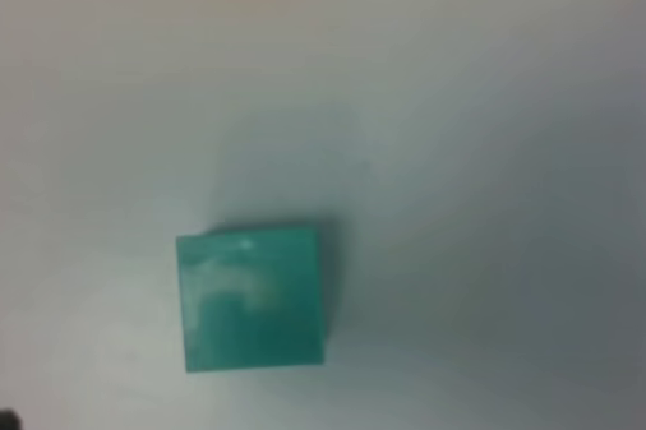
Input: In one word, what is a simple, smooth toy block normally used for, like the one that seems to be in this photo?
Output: Stacking
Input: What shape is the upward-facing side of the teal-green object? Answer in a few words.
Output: Roughly a square
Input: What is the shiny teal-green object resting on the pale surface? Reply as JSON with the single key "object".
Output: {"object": "block"}
Input: Quick check: width of the teal-green cube at (250, 300)?
Output: Approximately 1.6 inches.
